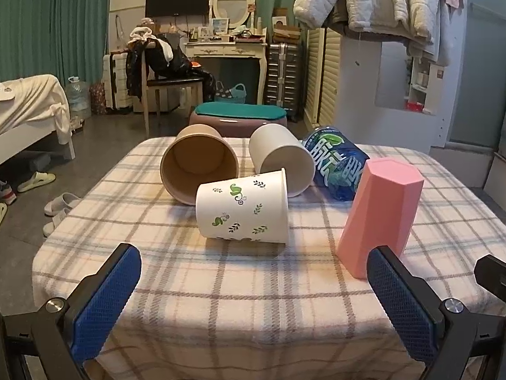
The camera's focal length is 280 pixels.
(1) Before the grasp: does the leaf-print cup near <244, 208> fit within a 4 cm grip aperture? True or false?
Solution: False
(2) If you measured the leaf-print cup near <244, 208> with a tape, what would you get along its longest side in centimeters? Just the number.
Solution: 8.1
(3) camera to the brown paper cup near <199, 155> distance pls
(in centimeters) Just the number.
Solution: 36.9
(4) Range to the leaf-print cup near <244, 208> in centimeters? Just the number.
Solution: 23.4
